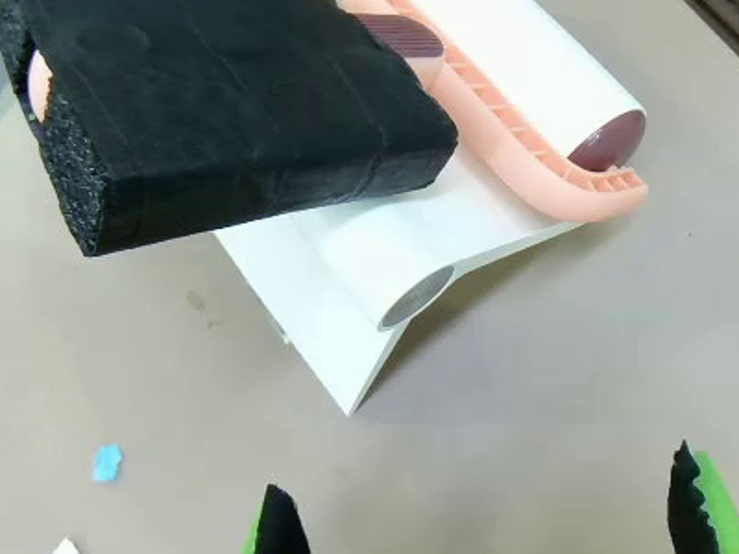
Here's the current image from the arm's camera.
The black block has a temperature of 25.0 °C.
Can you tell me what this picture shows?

A black foam-like block, a white angled piece with a rounded tube-like edge, and a peach-coloured plastic part are piled together on a plain greyish surface.

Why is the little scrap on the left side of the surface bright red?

It isn't red; it's light blue.

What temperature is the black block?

25.0 °C

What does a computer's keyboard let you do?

It lets you type text and enter commands into the computer.

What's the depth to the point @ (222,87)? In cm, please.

11.9 cm.

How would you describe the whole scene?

A pile of objects sits near the top of a plain grey-beige surface, including a dark block with a rough end, white tube-like parts and a ribbed peach plastic piece. A few small scraps lie to the left, one of them light blue. At the bottom edge, two black and green tips, likely the gripper's fingers, poke into view.

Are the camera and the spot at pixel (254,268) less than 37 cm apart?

Yes.

